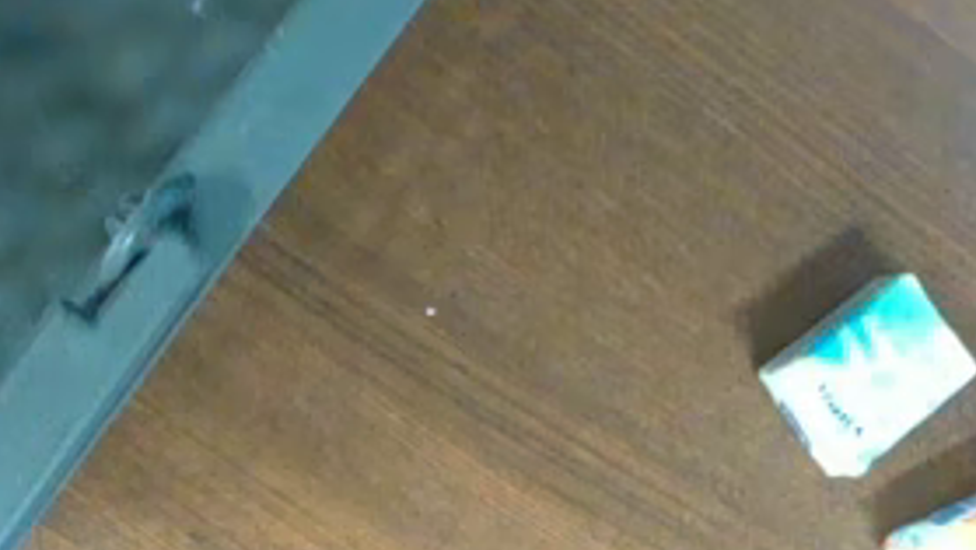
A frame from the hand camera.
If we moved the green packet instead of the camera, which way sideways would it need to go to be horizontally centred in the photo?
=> left
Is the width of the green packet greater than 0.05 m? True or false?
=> True.
